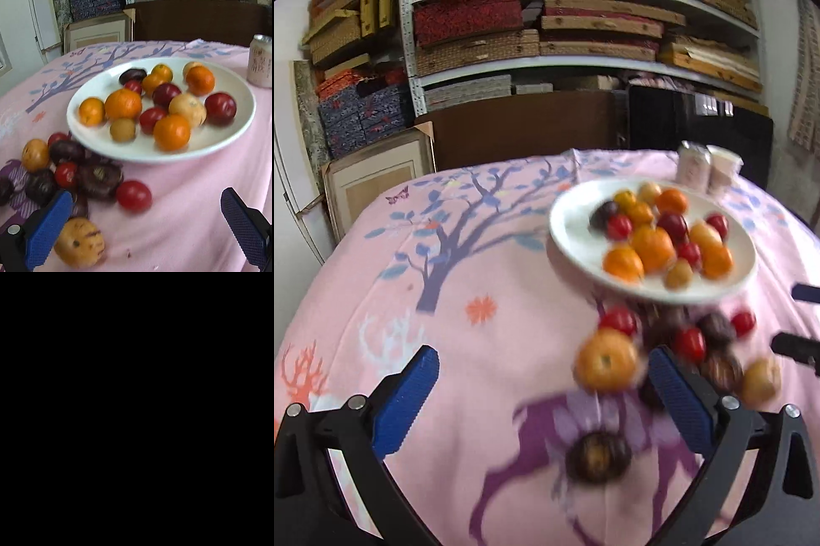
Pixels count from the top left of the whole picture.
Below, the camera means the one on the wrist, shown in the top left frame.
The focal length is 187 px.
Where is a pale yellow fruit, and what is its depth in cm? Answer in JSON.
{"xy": [186, 109], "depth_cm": 19.8}
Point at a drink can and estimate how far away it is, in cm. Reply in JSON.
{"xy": [264, 62], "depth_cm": 25.7}
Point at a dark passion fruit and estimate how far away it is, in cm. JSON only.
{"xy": [133, 75], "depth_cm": 27.7}
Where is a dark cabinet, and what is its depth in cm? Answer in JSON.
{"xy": [201, 18], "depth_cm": 89.4}
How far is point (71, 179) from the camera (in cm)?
16.7
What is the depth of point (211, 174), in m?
0.176
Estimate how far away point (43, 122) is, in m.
0.285
